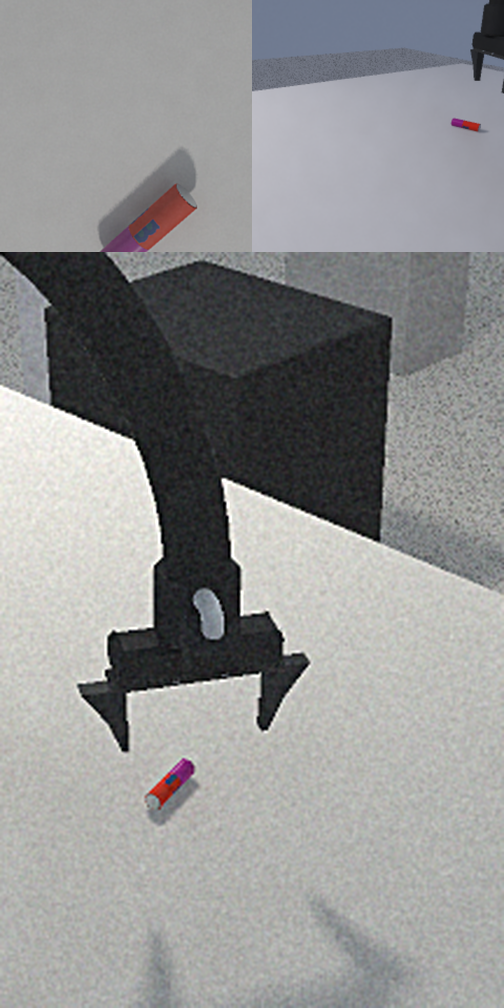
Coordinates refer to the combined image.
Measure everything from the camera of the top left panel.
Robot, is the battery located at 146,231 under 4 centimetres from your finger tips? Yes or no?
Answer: No.
